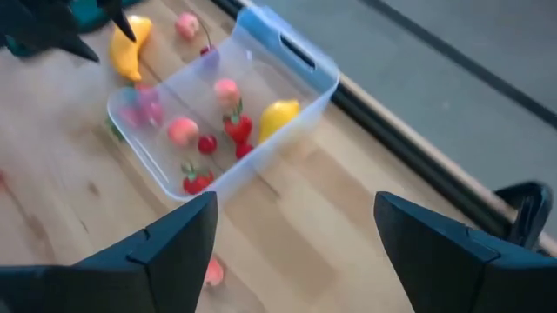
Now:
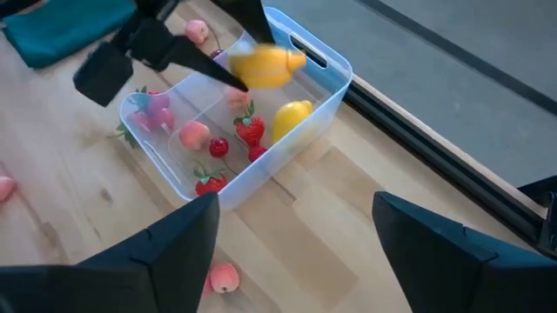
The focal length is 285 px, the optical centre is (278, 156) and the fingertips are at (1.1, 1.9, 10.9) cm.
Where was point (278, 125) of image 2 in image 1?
[266, 124]
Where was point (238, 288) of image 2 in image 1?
[222, 282]
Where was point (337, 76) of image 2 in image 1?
[325, 78]
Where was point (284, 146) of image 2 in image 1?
[271, 145]
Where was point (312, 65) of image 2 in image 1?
[301, 65]
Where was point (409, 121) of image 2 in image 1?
[394, 124]
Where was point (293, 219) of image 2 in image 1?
[278, 217]
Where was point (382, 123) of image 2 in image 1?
[367, 124]
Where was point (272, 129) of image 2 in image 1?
[260, 128]
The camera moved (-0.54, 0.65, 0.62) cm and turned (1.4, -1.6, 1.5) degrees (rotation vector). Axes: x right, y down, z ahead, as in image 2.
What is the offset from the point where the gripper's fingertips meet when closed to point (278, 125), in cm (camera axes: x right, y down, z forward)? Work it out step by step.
Same point in image 1: (266, 124)
Lens distortion: small
Corrected for the turn = (266, 124) rotated by (-1.4, 1.6, -1.5) degrees = (273, 131)
Shift in y = 131 - 125 = 6 px, too small to triangulate
Estimated depth ≈ 29.9 cm
Right of the camera = (x - centre x) * depth / focal length = (278 - 278) * 29.9 / 285 = 0.0 cm
Down from the camera = (y - centre y) * depth / focal length = (125 - 156) * 29.9 / 285 = -3.3 cm
Offset = (right, down, depth) - fingertips = (0.0, -3.3, 29.9) - (1.1, 1.9, 10.9) = (-1.1, -5.2, 19.0) cm
Between the fingers? no
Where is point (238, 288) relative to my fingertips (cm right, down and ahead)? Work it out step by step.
Same point in image 1: (222, 282)
Lens distortion: small
Corrected for the turn = (222, 282) rotated by (-1.4, 1.6, -1.5) degrees = (233, 291)
Shift in x = 233 - 238 = -5 px, too small to triangulate
Estimated depth ≈ 27.0 cm
Right of the camera = (x - centre x) * depth / focal length = (238 - 278) * 27.0 / 285 = -3.8 cm
Down from the camera = (y - centre y) * depth / focal length = (288 - 156) * 27.0 / 285 = 12.5 cm
Offset = (right, down, depth) - fingertips = (-3.8, 12.5, 27.0) - (1.1, 1.9, 10.9) = (-4.9, 10.6, 16.1) cm
Between the fingers? no
